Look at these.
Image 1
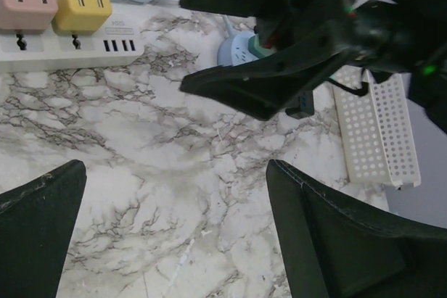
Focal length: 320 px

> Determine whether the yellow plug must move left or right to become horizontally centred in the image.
right
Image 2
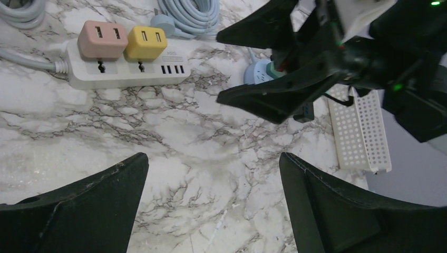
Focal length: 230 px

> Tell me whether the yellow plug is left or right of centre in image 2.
left
